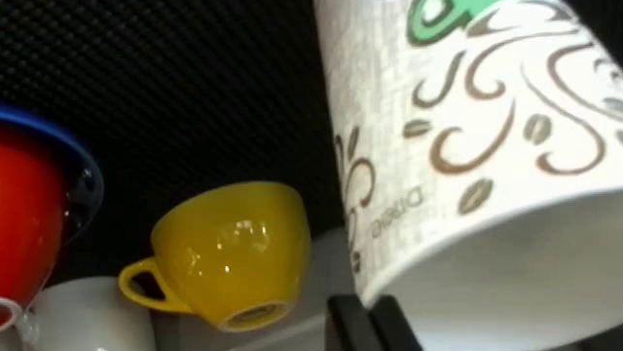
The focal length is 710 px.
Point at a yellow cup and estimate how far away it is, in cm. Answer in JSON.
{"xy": [230, 240], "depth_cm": 38.1}
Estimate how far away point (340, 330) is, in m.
0.153
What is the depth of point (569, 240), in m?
0.191
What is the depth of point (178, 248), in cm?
39.2
